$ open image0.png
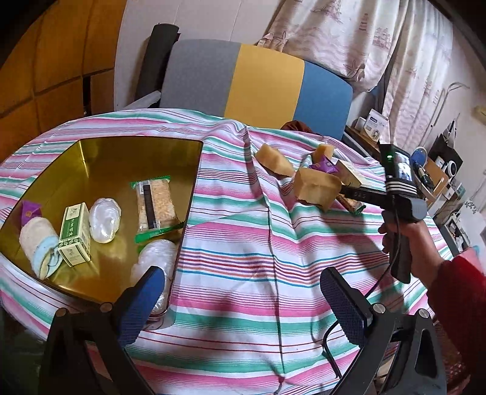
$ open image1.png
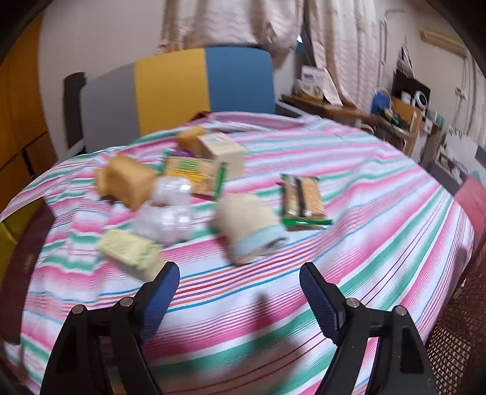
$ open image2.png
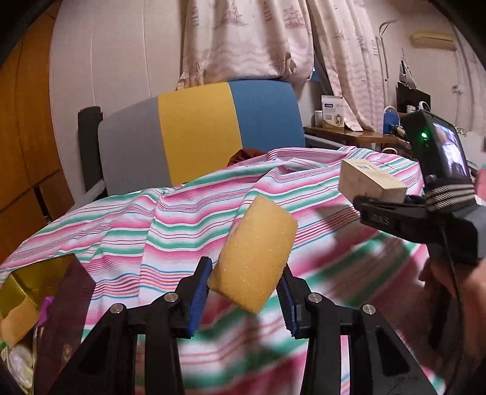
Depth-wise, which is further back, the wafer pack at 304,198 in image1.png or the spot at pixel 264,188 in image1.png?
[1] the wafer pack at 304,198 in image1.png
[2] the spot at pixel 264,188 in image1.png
[2] the spot at pixel 264,188 in image1.png
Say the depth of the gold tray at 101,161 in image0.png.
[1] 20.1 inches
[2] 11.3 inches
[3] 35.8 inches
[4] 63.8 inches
[2] 11.3 inches
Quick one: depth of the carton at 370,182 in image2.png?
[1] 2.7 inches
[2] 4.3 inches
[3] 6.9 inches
[3] 6.9 inches
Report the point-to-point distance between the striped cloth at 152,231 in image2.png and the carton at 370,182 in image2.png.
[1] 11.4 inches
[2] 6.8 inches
[1] 11.4 inches
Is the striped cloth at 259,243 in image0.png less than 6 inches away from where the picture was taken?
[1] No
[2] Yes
[1] No
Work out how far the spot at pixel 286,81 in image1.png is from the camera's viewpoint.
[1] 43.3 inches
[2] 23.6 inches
[1] 43.3 inches
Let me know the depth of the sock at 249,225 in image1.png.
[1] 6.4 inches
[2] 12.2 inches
[1] 6.4 inches
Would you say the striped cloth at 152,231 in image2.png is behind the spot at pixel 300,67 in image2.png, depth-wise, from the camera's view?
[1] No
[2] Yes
[1] No
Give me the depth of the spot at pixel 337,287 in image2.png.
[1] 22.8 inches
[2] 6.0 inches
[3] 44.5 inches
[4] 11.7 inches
[2] 6.0 inches
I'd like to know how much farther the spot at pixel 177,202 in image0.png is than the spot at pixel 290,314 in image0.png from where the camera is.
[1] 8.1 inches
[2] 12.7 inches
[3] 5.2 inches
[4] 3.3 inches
[4] 3.3 inches
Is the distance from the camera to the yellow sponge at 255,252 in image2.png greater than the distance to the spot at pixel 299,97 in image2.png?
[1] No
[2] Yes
[1] No
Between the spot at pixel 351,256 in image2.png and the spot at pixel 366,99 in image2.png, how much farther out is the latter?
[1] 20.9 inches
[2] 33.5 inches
[2] 33.5 inches
